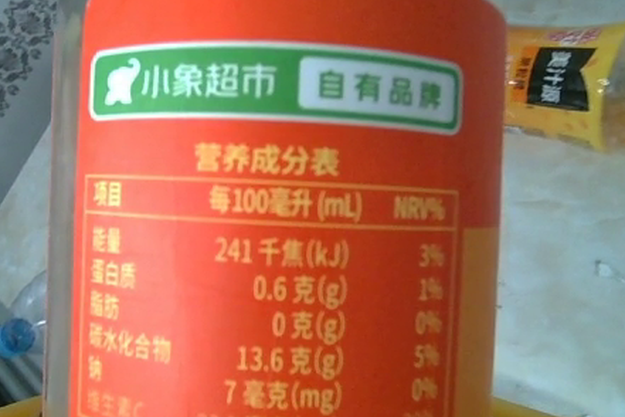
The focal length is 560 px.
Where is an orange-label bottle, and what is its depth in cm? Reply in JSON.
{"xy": [288, 180], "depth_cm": 5.5}
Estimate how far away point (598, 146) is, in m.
0.264
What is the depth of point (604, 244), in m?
0.271
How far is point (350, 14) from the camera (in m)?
0.056
